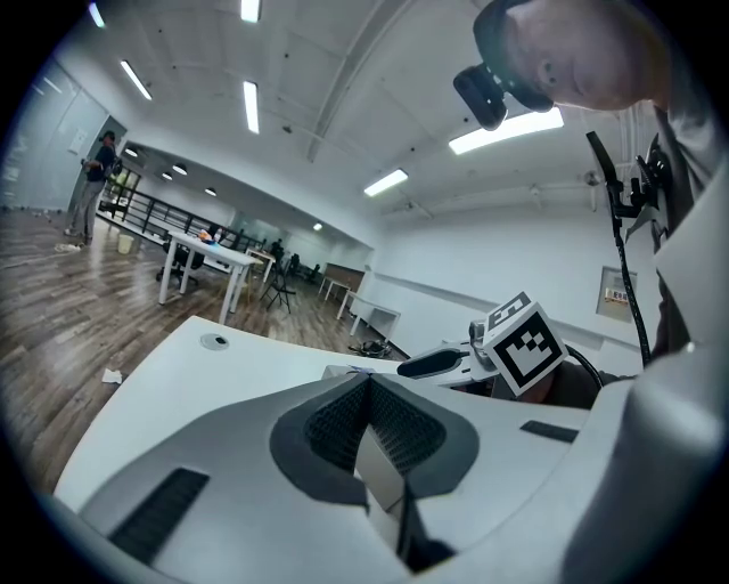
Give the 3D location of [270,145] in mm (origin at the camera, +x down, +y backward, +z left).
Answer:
(-3285, -2976, 2239)

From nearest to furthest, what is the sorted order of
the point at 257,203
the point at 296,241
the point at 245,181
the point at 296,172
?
the point at 245,181
the point at 296,172
the point at 257,203
the point at 296,241

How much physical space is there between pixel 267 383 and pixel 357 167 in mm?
4131

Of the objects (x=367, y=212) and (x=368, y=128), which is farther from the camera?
(x=367, y=212)

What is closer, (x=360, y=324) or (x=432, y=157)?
(x=432, y=157)

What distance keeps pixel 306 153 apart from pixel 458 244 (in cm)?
386.8

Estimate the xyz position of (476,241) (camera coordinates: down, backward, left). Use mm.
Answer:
(-774, -2514, -1777)

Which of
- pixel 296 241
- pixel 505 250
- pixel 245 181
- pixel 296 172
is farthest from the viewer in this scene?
pixel 296 241

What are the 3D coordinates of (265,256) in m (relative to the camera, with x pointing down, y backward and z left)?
(-0.818, -3.962, 2.579)

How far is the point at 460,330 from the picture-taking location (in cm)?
243.0

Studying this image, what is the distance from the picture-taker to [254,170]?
3.01 metres

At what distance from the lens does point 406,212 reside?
3.90 metres

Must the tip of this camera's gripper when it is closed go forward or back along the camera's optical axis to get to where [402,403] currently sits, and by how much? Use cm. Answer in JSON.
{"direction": "back", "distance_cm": 3.5}

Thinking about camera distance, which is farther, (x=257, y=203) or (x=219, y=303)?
(x=257, y=203)

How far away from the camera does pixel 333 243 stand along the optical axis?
228.71 inches

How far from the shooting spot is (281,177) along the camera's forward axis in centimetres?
333.1

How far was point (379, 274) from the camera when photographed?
4.59m

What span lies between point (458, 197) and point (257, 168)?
4.20 m

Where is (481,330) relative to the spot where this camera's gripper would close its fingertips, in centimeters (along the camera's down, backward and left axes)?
(-0.5, -6.6, -12.2)

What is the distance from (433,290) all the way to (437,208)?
166.1 centimetres

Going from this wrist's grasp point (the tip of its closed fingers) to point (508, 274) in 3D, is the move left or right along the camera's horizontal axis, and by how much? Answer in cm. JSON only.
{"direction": "right", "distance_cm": 190.6}

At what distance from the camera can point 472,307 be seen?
2390 millimetres

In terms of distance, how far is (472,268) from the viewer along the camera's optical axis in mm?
2480

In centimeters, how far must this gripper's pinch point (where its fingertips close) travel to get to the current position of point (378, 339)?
369.3

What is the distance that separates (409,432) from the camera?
69 mm

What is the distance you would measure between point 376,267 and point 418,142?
3200mm

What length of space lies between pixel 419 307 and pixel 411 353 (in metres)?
0.88
